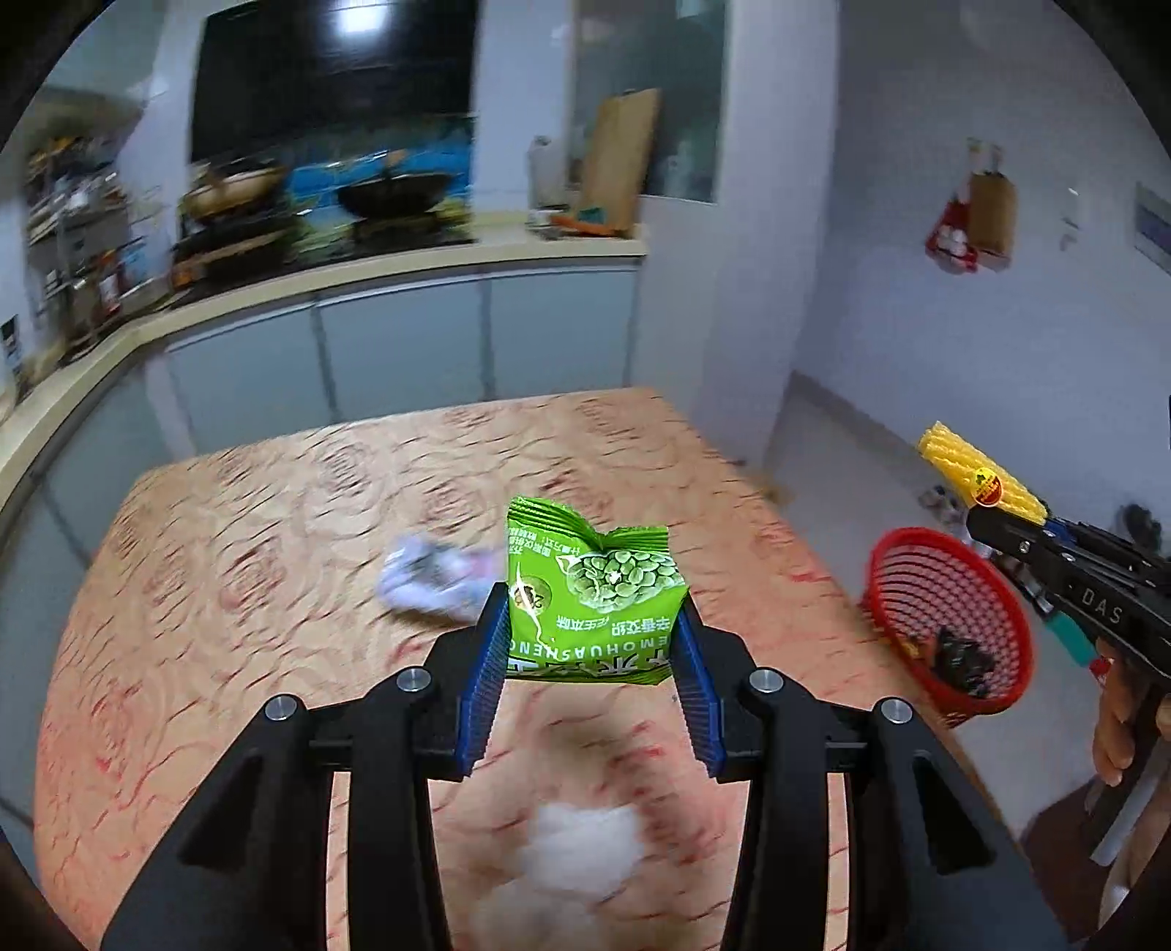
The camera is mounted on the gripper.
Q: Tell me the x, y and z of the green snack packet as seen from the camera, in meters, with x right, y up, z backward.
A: 0.003, -0.029, -0.111
